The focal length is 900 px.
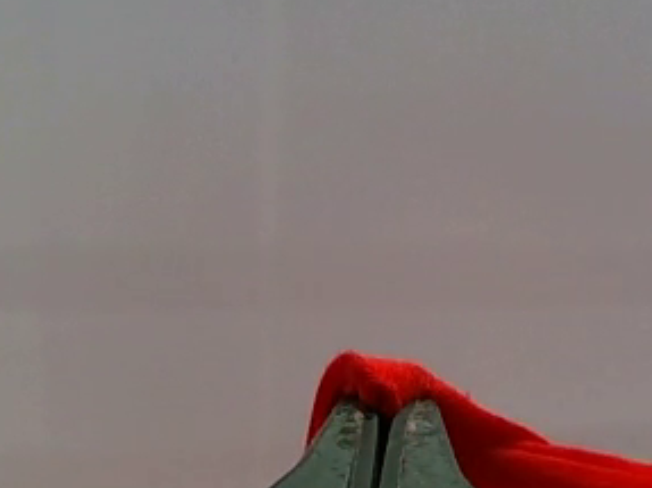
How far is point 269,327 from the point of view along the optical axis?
0.790 metres

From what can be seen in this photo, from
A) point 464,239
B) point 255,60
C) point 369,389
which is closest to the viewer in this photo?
point 369,389

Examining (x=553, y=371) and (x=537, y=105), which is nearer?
(x=537, y=105)

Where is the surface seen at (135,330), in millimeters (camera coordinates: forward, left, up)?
(774, 160, -74)

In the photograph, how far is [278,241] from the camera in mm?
773

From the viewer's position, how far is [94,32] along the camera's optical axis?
716 mm

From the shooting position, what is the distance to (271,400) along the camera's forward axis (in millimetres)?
806

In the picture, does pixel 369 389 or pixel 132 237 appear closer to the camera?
pixel 369 389

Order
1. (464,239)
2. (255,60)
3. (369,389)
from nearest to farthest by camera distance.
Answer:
(369,389) → (255,60) → (464,239)

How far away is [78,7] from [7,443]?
14.40 inches

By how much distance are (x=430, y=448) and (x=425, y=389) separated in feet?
0.094

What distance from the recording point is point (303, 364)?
2.634 feet

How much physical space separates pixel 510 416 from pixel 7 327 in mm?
456

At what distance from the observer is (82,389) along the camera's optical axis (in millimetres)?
779

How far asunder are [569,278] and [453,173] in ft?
0.503

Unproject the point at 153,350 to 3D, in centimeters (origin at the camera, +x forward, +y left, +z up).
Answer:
(78.1, 14.6, -9.3)

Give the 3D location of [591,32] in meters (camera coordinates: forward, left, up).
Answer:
(0.765, -0.230, 0.182)

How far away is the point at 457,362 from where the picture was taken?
823 mm

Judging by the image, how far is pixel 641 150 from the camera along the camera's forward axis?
2.615ft

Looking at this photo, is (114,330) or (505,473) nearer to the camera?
(505,473)

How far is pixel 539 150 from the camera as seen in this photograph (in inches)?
30.91

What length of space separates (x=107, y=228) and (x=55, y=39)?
149mm

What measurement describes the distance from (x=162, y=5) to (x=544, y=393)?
485 mm
